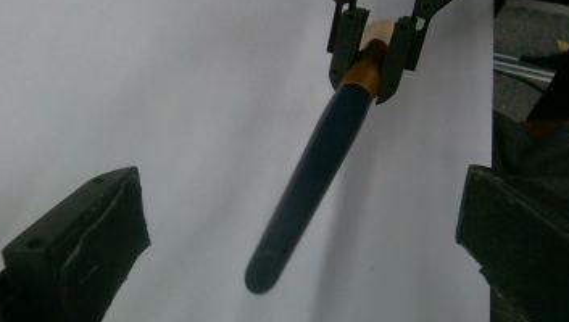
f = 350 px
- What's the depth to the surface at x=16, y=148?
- 22.3 centimetres.
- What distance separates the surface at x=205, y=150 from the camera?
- 23.4 centimetres.
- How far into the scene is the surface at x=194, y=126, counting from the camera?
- 24.3 centimetres.
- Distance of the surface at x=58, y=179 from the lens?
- 21.5 centimetres.
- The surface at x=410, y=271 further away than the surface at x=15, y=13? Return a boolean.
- False
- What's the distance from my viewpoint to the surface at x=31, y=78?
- 25.3 centimetres.
